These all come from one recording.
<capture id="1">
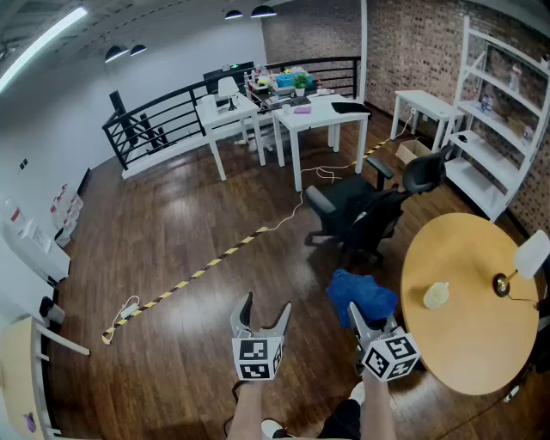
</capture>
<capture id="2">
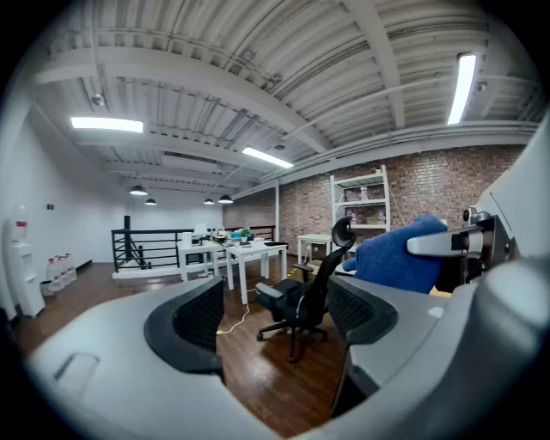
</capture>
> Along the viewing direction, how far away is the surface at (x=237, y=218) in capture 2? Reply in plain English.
Somewhere near 19.7ft.
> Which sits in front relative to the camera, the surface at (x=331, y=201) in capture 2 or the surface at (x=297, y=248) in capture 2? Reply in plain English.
Looks like the surface at (x=331, y=201) in capture 2.
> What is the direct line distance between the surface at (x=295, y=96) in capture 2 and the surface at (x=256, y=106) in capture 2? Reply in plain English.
2.1ft or so.
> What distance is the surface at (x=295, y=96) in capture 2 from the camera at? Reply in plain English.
Approximately 4.9ft.
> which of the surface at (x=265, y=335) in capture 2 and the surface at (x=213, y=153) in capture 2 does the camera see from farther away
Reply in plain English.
The surface at (x=213, y=153) in capture 2 is deeper.
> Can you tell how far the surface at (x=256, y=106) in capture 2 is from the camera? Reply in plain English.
Estimated at 4.4ft.
